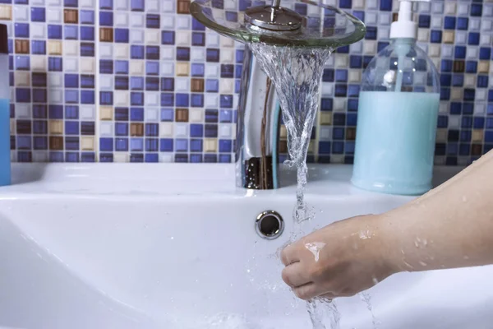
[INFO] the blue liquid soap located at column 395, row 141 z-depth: 83.7 cm
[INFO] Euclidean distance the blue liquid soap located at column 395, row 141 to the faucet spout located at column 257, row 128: 14.6 cm
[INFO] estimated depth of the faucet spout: 84.0 cm
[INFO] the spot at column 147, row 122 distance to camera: 91.1 cm
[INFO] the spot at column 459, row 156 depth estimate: 97.8 cm
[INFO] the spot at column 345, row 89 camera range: 94.5 cm
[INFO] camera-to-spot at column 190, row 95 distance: 91.5 cm
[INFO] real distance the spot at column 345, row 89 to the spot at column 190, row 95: 18.5 cm
